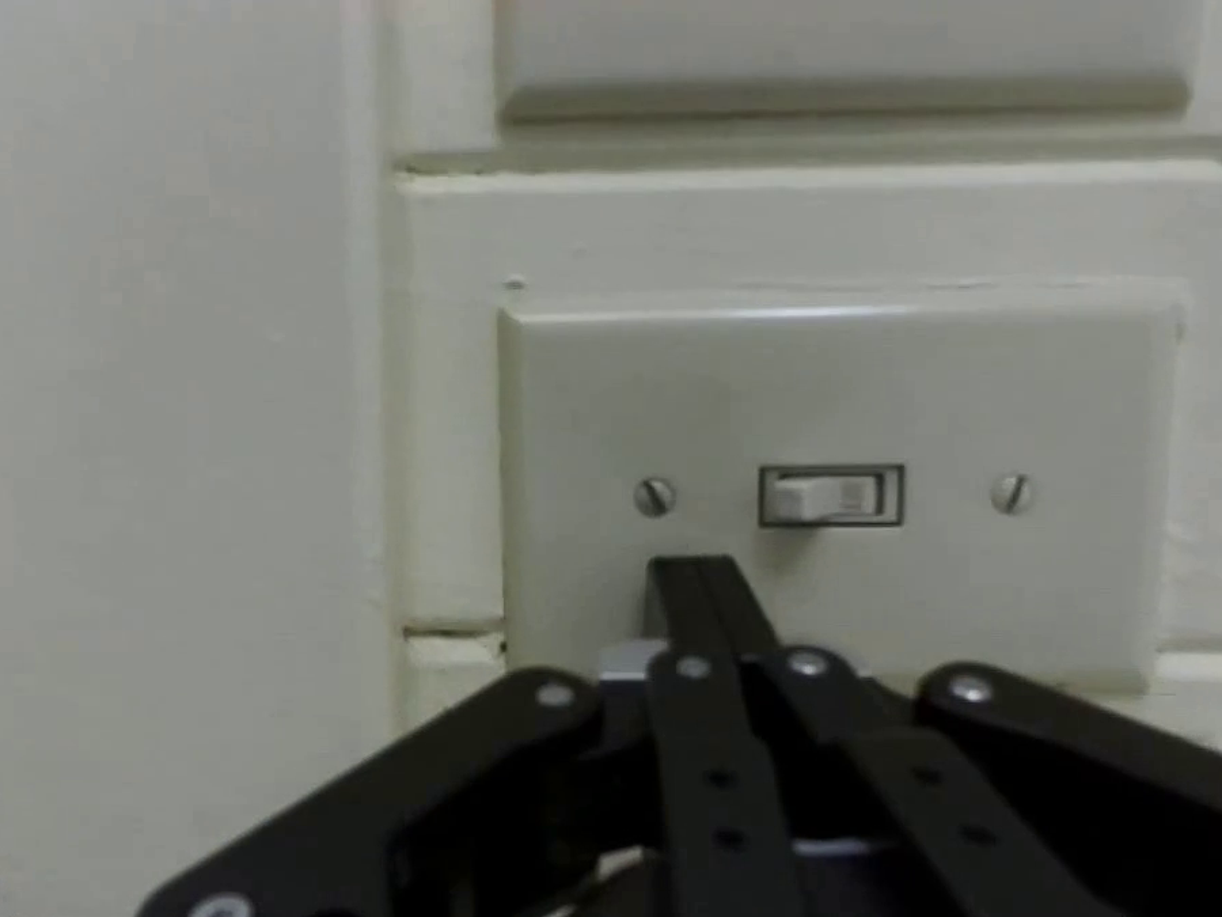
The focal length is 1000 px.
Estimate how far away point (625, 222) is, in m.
0.169
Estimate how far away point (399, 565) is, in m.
0.177
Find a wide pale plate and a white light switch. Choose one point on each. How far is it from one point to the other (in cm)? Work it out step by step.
Wide pale plate: at (949, 387), depth ≈ 16.5 cm
White light switch: at (822, 496), depth ≈ 16.7 cm
Offset across the image ≈ 2.7 cm
Depth offset = 16.7 − 16.5 = 0.2 cm
Distance = √(offset across the image² + depth offset²) = √(2.7² + 0.2²) = 2.7 cm
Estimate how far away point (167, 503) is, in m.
0.167
